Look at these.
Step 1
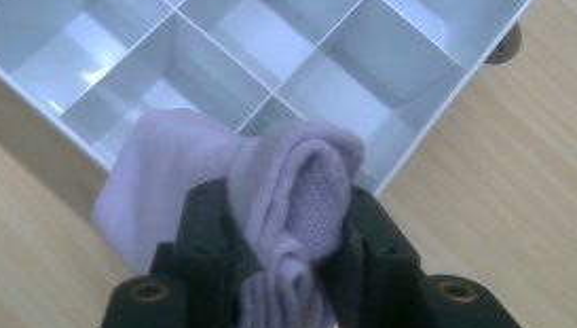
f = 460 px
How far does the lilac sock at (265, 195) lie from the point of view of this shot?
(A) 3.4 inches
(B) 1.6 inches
(A)
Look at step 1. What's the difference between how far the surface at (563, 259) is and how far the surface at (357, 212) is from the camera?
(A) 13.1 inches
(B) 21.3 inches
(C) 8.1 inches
(C)
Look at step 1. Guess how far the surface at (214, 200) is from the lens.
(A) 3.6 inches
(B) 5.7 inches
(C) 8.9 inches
(A)
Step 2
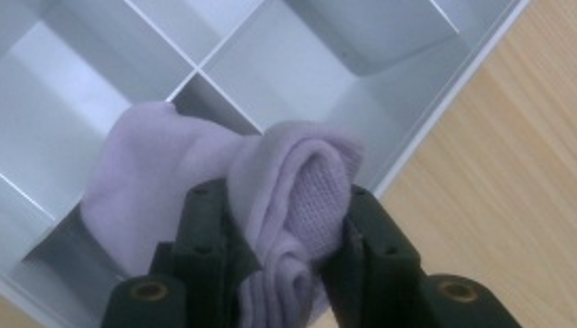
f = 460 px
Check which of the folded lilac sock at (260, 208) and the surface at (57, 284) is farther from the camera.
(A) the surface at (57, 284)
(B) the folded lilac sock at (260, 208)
(A)
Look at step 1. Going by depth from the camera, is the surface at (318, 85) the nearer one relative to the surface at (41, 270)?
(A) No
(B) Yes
(A)
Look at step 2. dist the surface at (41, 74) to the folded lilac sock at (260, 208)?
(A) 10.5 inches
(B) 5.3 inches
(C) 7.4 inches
(B)
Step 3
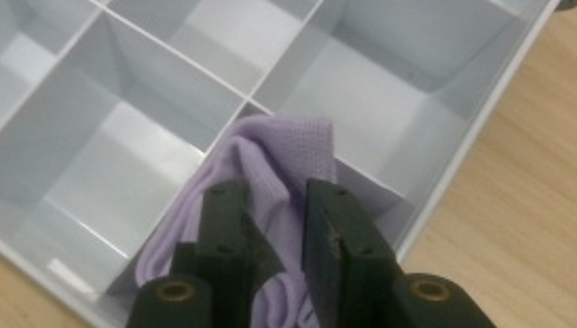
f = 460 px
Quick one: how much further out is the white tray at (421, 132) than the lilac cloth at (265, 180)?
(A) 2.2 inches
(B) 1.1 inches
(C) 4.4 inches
(C)
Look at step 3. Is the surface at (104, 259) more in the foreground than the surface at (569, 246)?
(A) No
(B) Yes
(B)
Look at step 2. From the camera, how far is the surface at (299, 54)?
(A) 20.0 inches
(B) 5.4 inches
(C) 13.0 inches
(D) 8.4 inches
(D)
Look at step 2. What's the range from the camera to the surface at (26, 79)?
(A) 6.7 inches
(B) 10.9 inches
(A)
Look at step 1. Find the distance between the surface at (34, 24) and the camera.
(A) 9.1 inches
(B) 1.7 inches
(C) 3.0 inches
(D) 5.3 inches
(A)
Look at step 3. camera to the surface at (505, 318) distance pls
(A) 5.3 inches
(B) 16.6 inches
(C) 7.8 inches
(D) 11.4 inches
(C)
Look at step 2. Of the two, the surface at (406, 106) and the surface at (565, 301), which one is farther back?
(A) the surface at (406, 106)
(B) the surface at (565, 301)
(B)
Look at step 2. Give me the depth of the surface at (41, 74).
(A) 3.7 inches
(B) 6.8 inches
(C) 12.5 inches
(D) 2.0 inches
(B)
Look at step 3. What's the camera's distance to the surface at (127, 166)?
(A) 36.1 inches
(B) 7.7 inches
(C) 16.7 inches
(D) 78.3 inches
(B)
